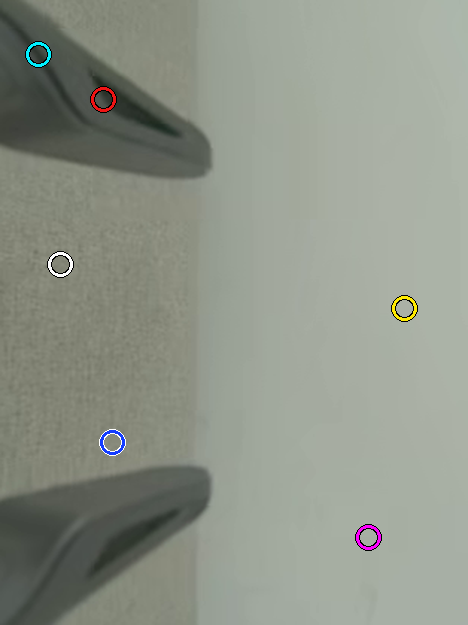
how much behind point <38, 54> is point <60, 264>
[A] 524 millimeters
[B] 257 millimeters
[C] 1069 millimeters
B

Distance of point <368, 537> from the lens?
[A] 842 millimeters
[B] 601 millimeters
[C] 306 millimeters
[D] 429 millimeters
B

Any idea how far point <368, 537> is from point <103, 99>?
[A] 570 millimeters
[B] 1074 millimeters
A

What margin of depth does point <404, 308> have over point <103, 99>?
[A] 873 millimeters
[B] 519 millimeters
B

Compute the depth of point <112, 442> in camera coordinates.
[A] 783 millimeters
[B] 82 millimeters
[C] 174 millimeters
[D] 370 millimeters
D

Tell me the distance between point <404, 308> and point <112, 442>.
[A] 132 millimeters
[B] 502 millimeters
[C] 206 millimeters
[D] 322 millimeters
D

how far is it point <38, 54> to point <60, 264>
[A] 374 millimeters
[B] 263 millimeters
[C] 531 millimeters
B

